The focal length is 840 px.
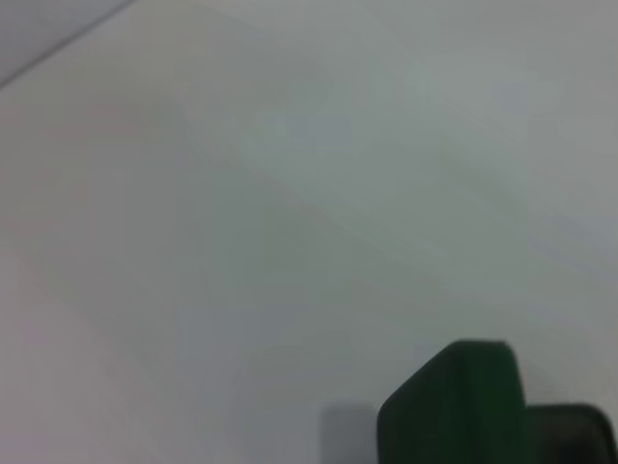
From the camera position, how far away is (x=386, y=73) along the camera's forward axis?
0.365 m

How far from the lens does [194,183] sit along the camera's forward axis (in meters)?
0.332

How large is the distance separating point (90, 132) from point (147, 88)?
0.103 feet

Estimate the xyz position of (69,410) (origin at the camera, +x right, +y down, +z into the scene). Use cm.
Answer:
(-8.0, 6.0, 28.4)

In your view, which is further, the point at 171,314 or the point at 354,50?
the point at 354,50

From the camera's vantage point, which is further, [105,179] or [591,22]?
[591,22]

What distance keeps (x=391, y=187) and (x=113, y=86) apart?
124 millimetres

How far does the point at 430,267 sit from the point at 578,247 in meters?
0.060

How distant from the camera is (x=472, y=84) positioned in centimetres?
36.4

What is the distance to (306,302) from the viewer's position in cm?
30.8

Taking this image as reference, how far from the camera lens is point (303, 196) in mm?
331

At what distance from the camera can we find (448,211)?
331mm

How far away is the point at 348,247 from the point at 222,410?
7.9cm

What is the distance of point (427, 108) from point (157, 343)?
0.151 meters

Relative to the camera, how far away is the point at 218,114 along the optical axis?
349 millimetres

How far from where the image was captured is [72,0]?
34.9 centimetres

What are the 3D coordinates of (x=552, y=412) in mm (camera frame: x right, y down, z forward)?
(81, 60, 276)

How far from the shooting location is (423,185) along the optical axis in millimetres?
337

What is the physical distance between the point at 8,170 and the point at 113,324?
0.261 ft

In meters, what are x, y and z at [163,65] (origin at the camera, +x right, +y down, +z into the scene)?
(-0.062, -0.071, 0.361)

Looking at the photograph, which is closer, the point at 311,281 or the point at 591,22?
the point at 311,281
